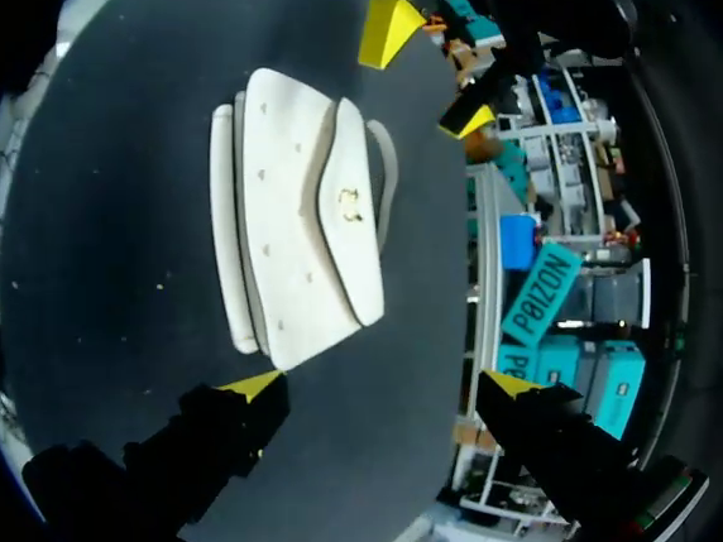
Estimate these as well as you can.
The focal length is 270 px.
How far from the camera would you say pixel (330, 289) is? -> 19.2 cm.
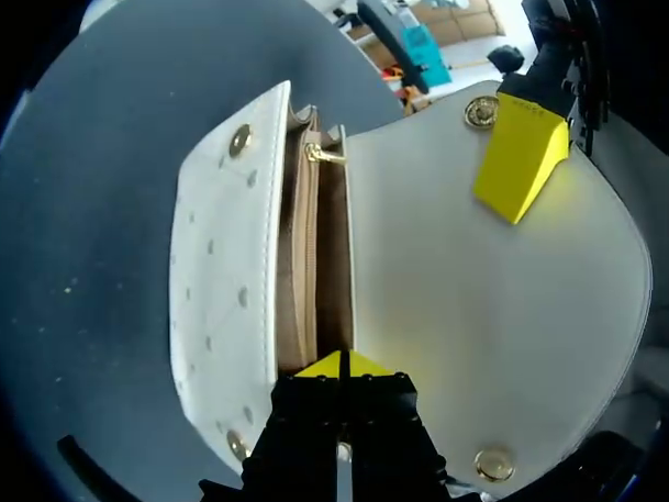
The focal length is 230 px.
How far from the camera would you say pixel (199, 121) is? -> 17.6 cm.
